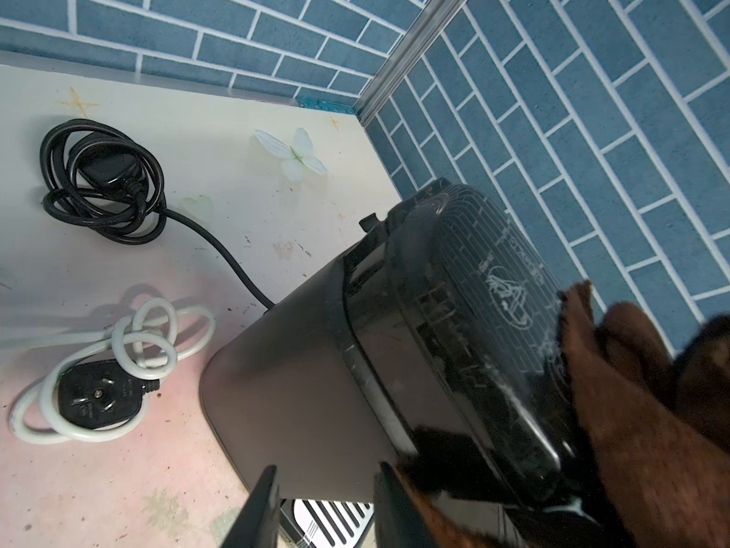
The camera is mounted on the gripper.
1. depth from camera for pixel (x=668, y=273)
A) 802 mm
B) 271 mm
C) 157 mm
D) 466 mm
D)
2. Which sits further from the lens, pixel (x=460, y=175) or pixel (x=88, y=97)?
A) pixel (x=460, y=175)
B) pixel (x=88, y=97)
A)
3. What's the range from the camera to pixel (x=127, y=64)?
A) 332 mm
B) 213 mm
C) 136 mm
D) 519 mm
A)
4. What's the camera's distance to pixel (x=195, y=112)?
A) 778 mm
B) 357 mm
B)
